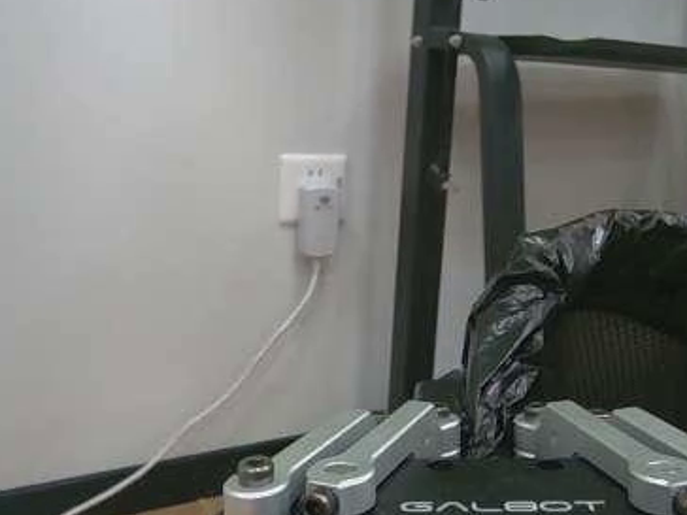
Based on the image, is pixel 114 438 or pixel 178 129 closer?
pixel 178 129

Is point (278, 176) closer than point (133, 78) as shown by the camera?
No

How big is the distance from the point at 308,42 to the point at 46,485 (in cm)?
58.6

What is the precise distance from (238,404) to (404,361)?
22.7 cm

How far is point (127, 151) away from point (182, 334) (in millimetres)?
224

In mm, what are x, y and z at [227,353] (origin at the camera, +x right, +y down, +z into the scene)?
(-138, 116, 936)

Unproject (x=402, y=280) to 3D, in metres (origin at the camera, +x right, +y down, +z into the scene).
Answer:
(0.070, 0.026, 0.858)

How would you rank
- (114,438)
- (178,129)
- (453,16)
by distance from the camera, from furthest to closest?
(114,438) → (178,129) → (453,16)

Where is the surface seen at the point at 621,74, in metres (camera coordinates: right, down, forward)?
(0.414, -0.273, 1.049)

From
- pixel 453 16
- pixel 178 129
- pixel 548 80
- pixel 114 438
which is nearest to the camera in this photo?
pixel 453 16

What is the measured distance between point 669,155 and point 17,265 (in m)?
0.931

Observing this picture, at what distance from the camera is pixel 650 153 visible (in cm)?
111.5

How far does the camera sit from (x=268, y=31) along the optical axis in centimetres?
84.9

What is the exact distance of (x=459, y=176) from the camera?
99.3 centimetres

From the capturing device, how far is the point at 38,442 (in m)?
0.880

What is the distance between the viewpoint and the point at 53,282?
83.9 cm

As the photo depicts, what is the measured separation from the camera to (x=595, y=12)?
101.0 centimetres

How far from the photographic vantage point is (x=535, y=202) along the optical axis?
1051 mm

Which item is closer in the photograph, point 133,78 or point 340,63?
point 133,78

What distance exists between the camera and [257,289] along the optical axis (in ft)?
3.044

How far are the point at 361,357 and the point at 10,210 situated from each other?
456 millimetres

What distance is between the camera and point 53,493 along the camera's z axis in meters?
0.893

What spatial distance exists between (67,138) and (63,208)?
0.074m
